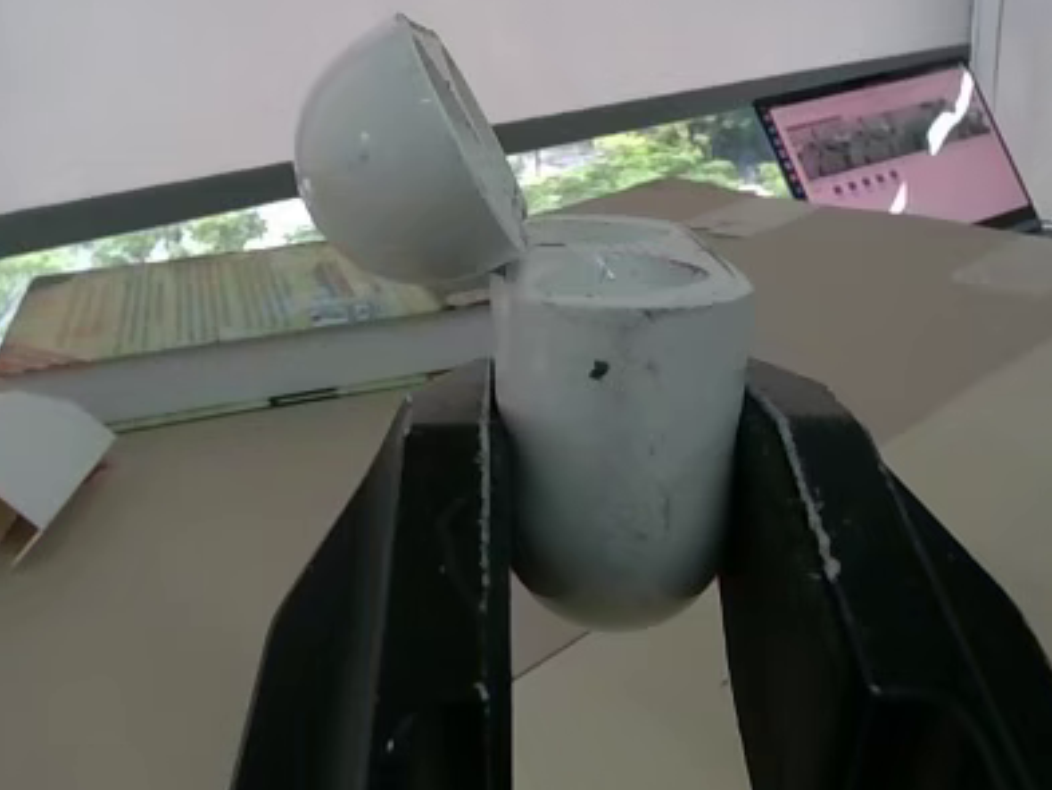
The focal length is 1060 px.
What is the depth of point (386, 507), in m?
0.072
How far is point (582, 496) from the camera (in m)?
0.079
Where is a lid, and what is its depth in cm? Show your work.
Position in the image: (408, 186)
Endpoints: (340, 58), (460, 282)
Size in pixels = √((460 − 340)² + (282 − 58)²) = 254 px
Physical size ≈ 1.9 cm
Depth = focal length × physical size ÷ size in pixels = 1060 × 1.9 ÷ 254 = 7.9 cm
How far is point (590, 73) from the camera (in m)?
0.967
